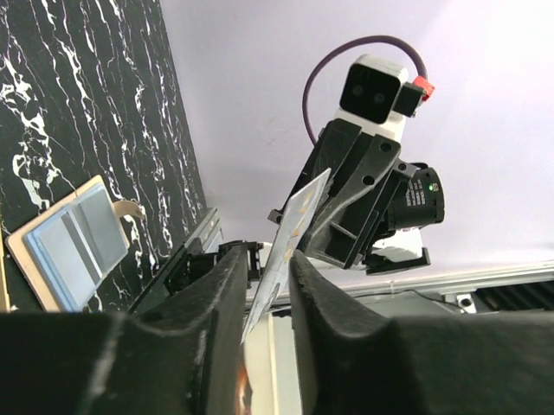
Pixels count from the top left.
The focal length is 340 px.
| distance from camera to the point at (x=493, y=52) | 74.6 cm |
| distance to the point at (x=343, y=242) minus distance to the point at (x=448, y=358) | 21.3 cm |
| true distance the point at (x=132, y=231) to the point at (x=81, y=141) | 14.0 cm |
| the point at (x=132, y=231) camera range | 47.6 cm |
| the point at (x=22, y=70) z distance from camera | 31.9 cm |
